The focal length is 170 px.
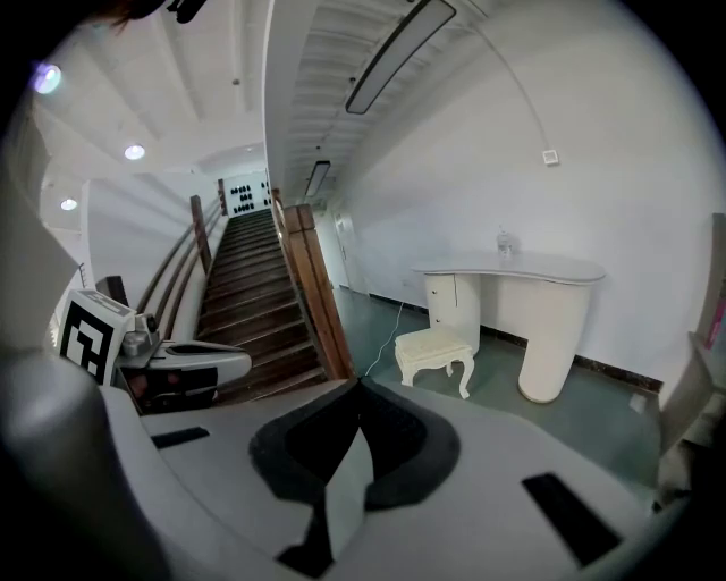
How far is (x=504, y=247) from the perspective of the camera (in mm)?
875

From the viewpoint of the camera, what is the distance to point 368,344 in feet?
5.503

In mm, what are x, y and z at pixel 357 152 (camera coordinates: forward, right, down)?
(2097, -86, -2022)

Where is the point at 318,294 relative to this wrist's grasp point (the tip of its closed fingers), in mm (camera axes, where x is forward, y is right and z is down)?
(854, -254, -36)

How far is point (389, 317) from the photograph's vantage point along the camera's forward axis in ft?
7.070

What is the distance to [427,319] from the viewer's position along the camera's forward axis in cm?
184.5

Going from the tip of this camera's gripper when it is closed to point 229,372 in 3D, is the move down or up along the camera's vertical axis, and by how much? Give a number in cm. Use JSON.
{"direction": "down", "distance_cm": 2.3}

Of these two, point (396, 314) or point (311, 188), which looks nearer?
point (396, 314)

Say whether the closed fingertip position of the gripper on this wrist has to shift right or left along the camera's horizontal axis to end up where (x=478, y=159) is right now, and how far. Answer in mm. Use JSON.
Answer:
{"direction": "right", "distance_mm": 828}

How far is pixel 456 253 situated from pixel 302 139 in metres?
2.211

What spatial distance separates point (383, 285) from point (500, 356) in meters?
1.816

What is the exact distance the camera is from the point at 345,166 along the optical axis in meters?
2.511

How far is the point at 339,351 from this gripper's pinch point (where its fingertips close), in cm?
101.8

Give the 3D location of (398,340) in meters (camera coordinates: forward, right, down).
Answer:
(0.941, 0.198, 0.281)

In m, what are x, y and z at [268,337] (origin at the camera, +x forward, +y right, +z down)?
(1.377, -0.844, 0.407)

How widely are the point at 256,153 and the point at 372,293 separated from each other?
5.178 meters

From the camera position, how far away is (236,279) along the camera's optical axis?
1891mm

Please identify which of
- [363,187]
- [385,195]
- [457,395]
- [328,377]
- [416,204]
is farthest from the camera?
[363,187]

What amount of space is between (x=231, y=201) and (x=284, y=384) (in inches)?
235.43

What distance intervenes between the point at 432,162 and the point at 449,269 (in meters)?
1.066

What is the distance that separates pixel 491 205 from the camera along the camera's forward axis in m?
0.975

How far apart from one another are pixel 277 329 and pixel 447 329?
1.367 metres

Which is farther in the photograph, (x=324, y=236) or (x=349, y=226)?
(x=324, y=236)

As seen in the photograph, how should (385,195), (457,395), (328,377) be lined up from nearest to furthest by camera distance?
(457,395) < (328,377) < (385,195)

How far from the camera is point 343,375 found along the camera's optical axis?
3.564ft

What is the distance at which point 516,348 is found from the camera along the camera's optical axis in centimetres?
101.6

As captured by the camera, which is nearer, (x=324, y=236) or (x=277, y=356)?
(x=277, y=356)
